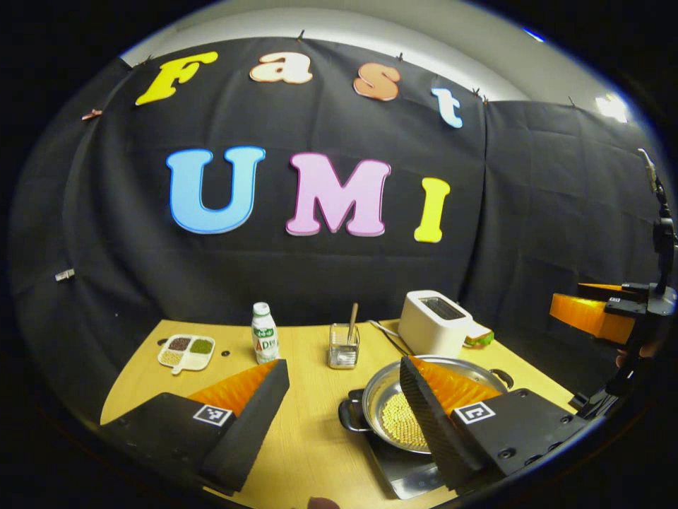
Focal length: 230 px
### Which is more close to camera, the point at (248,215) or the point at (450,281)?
point at (248,215)

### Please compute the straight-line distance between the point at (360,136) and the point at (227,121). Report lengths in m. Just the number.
0.476

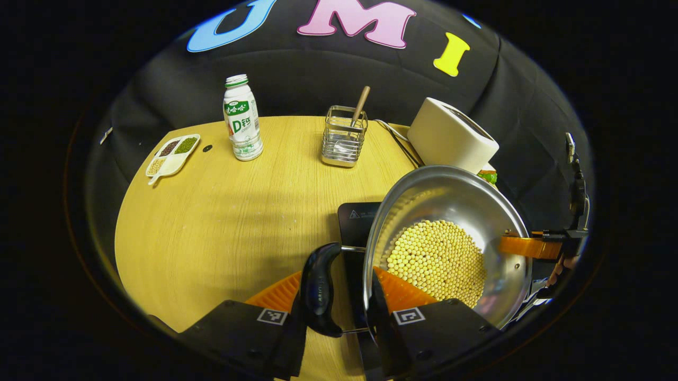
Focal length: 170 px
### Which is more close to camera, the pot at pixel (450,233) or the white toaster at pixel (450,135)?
pot

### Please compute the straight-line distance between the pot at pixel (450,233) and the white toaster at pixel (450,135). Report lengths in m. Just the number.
0.218

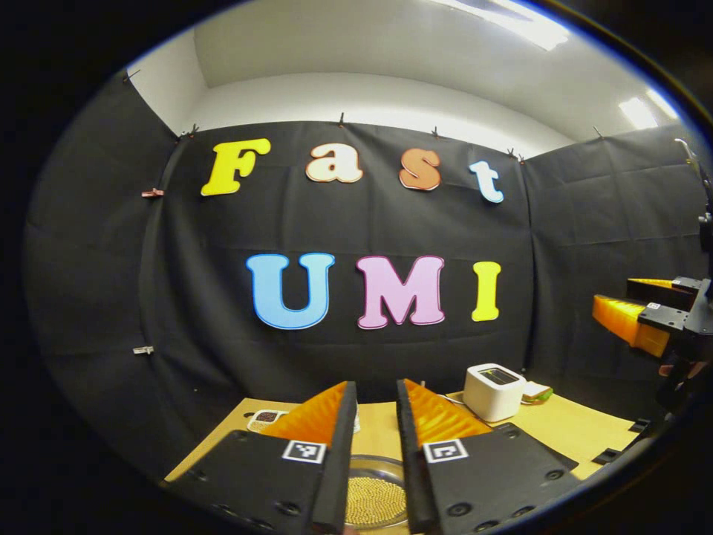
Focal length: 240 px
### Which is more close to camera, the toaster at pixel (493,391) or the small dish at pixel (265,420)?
toaster

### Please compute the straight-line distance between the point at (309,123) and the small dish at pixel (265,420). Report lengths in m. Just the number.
1.416

